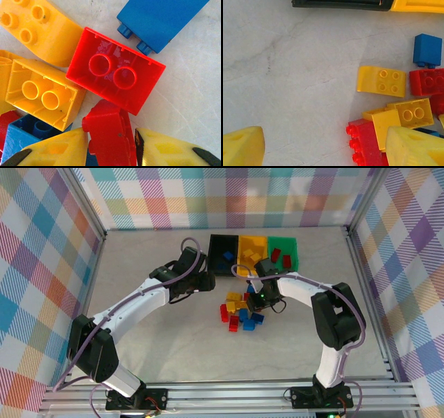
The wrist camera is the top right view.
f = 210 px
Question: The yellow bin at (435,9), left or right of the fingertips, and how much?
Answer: right: 0.144 m

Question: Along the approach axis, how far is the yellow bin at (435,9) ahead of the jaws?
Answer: 0.204 m

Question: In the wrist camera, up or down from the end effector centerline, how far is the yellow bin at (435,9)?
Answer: up: 0.008 m

